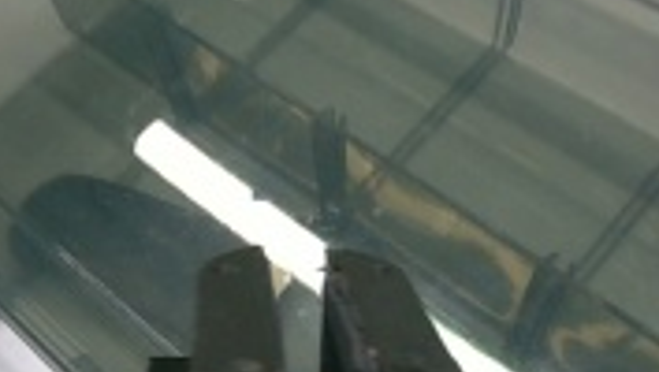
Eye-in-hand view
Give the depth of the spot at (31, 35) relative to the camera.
8.1 inches
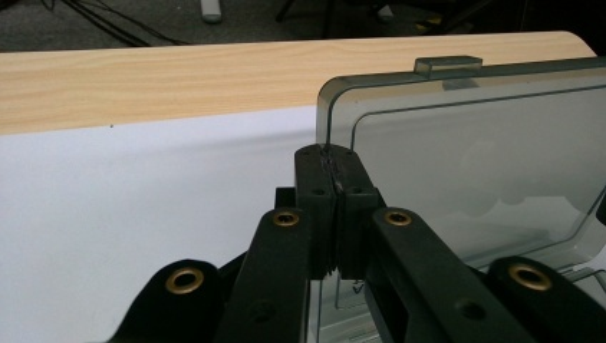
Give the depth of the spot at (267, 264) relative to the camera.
2.4 inches
